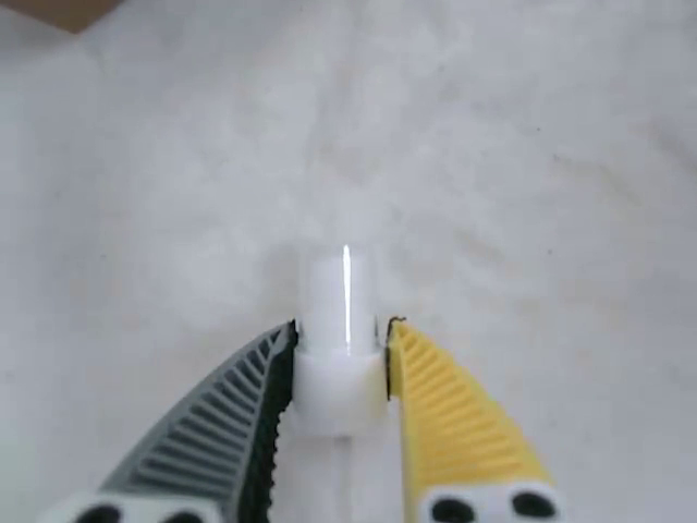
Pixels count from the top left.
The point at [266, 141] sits 14.3 cm from the camera.
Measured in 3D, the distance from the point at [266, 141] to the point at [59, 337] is 9.5 cm.
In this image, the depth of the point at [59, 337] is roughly 16.3 cm.
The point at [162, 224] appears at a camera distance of 15.2 cm.
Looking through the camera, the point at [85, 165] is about 15.5 cm away.
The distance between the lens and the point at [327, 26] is 13.7 cm.
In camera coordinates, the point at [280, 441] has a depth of 14.9 cm.
